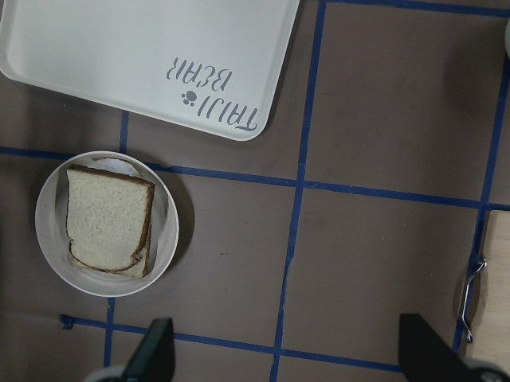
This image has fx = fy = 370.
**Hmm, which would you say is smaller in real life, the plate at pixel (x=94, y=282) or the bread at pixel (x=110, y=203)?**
bread

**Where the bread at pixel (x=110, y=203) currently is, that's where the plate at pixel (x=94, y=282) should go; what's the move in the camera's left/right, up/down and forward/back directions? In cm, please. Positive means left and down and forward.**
(-3.8, -11.2, -4.0)

